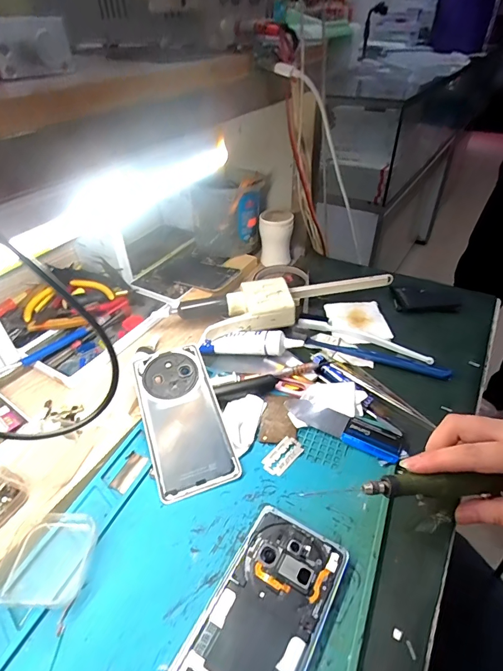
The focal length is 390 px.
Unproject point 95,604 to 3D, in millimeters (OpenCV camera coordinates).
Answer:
(-113, 194, 281)

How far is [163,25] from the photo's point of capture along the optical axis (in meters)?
0.369

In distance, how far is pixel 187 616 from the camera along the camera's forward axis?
274 millimetres

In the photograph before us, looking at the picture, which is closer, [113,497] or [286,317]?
[113,497]

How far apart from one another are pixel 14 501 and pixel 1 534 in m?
0.026

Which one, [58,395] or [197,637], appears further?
[58,395]

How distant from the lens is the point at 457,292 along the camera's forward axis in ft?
1.817

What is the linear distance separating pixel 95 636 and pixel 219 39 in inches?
20.07

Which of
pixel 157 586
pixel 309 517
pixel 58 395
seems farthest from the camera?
pixel 58 395

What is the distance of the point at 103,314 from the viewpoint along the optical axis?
536mm

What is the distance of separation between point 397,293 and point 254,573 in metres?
0.419

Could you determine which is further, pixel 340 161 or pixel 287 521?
pixel 340 161

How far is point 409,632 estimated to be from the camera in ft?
0.864

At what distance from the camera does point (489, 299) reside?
0.536m

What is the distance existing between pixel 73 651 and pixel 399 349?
41.6 centimetres

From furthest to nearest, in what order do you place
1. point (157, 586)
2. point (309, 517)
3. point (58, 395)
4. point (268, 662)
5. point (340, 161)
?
1. point (340, 161)
2. point (58, 395)
3. point (309, 517)
4. point (157, 586)
5. point (268, 662)

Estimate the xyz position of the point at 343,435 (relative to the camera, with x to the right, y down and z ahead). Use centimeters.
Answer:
(9.0, 9.8, 38.1)

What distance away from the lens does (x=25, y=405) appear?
0.430m

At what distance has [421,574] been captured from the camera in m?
0.290

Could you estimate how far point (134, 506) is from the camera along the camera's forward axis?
13.16 inches

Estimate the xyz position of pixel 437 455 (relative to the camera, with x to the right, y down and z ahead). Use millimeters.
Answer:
(139, 90, 290)

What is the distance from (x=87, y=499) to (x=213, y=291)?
0.315m

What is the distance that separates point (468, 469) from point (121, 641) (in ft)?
0.891
